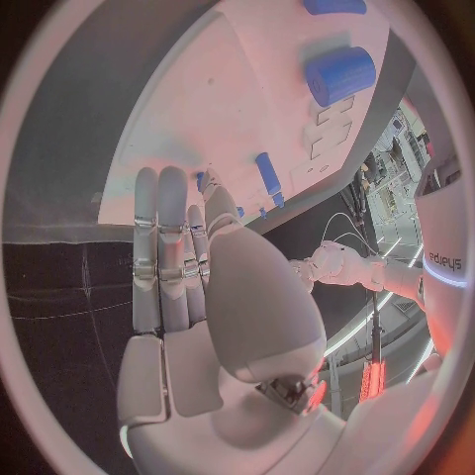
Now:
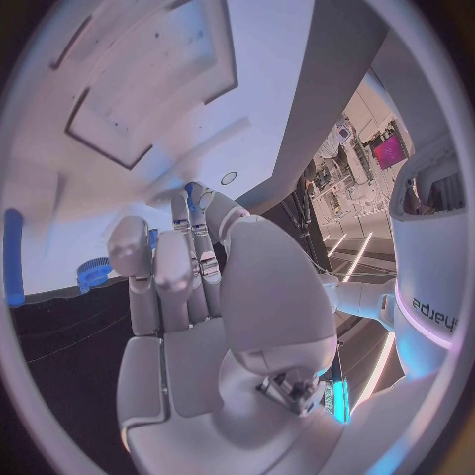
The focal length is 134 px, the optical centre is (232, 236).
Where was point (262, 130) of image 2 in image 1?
[342, 145]
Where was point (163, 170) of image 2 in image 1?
[306, 160]
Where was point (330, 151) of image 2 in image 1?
[385, 145]
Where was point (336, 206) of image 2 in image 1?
[392, 204]
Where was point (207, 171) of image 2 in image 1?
[317, 163]
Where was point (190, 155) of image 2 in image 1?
[316, 155]
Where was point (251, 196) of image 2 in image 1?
[325, 182]
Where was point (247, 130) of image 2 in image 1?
[337, 146]
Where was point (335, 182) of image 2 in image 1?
[391, 178]
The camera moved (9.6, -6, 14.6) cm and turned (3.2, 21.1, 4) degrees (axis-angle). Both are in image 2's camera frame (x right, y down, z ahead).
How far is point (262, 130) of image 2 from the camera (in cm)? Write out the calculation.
In image 1: (342, 145)
Lens distortion: too large to triangulate
Estimated depth ≈ 11.6 cm
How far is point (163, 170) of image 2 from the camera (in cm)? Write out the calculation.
In image 1: (306, 160)
Lens distortion: too large to triangulate
Estimated depth ≈ 9.4 cm
